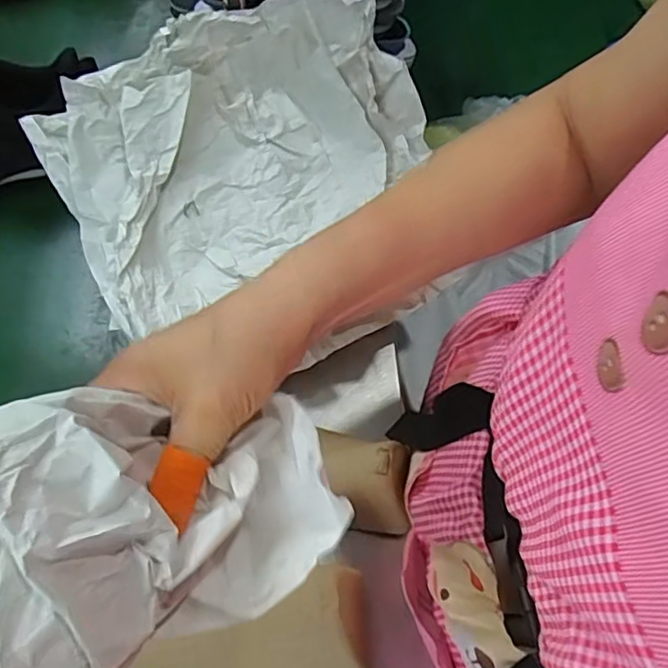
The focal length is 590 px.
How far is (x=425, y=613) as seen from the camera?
444mm

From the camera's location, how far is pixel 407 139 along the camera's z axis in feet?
1.972

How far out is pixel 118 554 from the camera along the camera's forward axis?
22.4cm

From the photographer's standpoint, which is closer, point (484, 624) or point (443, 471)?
point (484, 624)

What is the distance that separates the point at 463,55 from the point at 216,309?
6.946 feet

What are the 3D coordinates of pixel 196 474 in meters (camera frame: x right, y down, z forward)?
(-0.061, 0.062, 0.257)

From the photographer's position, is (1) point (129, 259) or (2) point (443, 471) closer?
(2) point (443, 471)

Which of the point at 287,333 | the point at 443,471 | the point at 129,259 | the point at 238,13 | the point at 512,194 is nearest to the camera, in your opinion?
the point at 287,333

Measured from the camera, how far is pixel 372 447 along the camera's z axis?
1.534 ft

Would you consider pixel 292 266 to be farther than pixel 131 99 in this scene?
No

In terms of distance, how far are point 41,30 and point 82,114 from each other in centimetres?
46.4

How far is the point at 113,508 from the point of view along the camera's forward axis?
216mm

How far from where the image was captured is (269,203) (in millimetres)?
589

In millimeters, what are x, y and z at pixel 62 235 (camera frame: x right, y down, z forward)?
(-332, -120, 701)

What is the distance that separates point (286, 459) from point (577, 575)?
0.127 m

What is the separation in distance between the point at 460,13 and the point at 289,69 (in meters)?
1.718

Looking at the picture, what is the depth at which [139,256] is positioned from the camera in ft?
1.834

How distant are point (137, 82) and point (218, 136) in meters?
0.094

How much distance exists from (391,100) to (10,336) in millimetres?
491

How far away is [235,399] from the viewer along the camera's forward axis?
0.843 ft

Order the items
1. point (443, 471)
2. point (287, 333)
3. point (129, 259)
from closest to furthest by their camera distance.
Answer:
1. point (287, 333)
2. point (443, 471)
3. point (129, 259)

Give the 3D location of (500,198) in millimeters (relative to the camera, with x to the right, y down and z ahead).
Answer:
(84, -69, 309)

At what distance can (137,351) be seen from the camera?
257 mm
